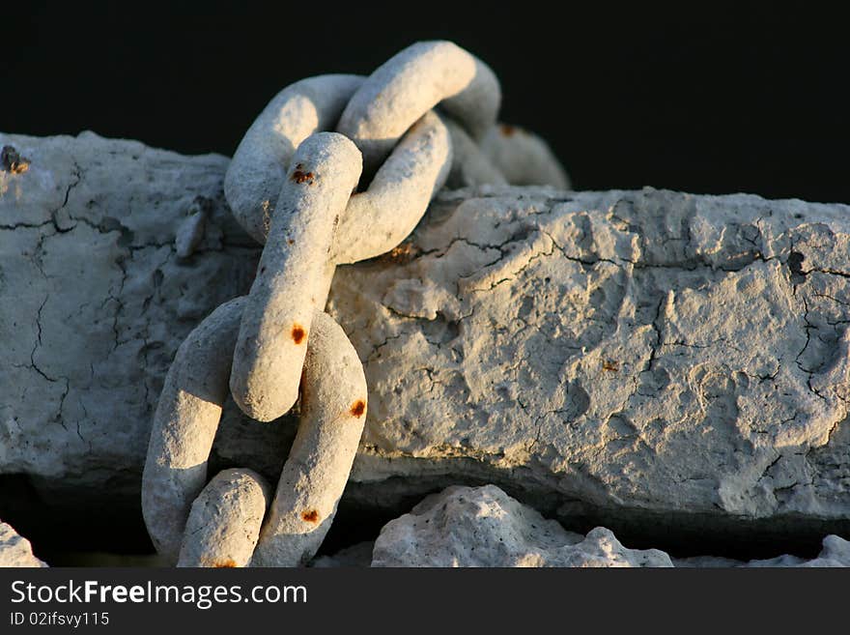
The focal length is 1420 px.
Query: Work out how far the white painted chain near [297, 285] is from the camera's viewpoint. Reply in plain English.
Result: Its depth is about 397mm.
